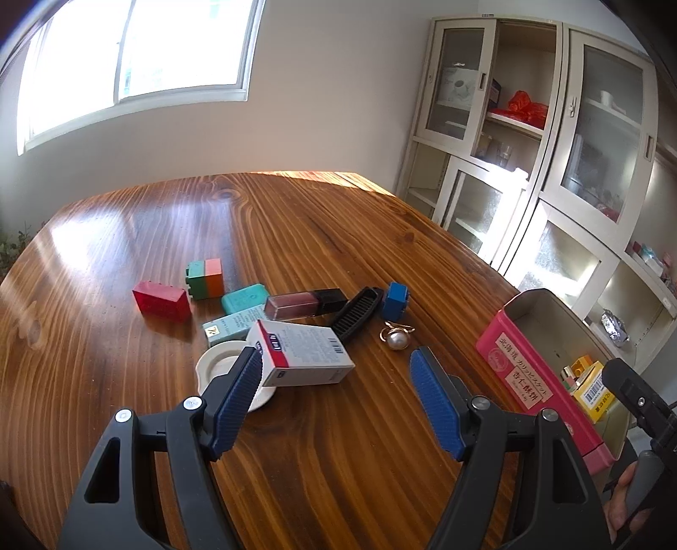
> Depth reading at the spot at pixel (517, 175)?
Roughly 893 mm
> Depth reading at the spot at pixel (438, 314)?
Roughly 309 mm
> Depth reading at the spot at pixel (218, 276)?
Roughly 256 mm
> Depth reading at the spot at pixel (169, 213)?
Roughly 417 mm
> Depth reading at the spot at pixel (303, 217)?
Roughly 469 mm
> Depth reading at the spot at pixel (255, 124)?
Roughly 1014 mm
